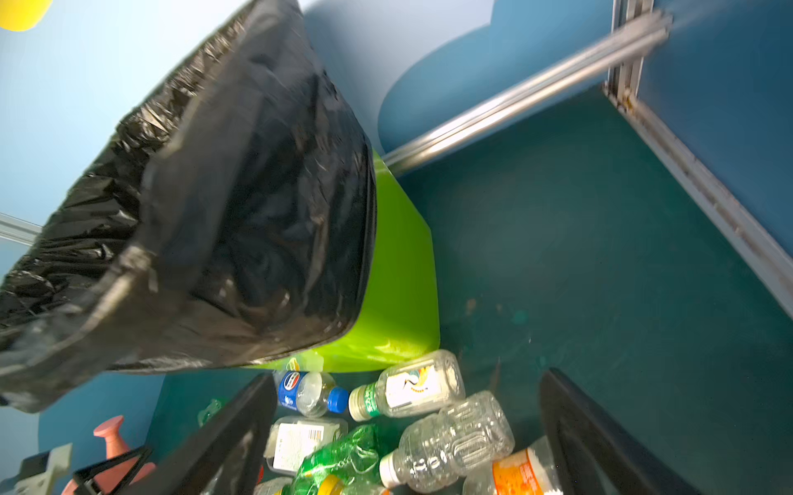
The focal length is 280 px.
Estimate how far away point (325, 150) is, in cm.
22.9
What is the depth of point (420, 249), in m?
0.426
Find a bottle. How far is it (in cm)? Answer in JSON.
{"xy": [419, 385], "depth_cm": 34.2}
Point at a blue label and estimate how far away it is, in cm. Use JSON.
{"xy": [287, 389], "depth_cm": 44.0}
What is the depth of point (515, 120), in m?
0.521
